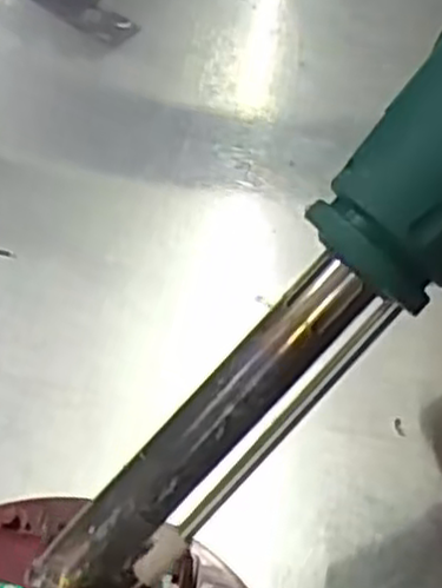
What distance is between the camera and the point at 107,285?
27.1cm

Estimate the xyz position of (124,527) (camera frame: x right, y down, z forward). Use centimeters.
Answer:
(-1.7, 4.1, 15.5)

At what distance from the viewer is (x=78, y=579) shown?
156 mm

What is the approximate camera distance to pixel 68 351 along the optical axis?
25.4 cm

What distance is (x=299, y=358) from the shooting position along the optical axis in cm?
15.1

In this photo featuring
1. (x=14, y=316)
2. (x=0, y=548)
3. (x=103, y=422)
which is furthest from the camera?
(x=14, y=316)

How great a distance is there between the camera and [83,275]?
0.274m

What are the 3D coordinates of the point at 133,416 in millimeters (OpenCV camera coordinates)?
(-24, 33, 239)

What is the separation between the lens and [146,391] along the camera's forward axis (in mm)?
242

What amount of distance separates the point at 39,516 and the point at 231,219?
107 millimetres

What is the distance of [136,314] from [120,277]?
0.059ft

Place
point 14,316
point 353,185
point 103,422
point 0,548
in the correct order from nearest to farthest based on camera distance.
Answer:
point 353,185 < point 0,548 < point 103,422 < point 14,316

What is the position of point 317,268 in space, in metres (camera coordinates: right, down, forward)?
(0.017, -0.005, 0.151)

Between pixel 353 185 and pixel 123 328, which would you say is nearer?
pixel 353 185

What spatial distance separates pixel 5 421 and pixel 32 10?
1.112ft

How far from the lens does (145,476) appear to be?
155 millimetres

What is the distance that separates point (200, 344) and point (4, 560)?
0.259 ft

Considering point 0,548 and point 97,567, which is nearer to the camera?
point 97,567

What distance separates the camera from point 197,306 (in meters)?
0.256

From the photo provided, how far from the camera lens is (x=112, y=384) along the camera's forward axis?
0.246m

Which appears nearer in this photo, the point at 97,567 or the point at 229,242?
the point at 97,567

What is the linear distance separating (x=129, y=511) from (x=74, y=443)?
0.280ft

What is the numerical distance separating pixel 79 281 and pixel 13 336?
28 mm
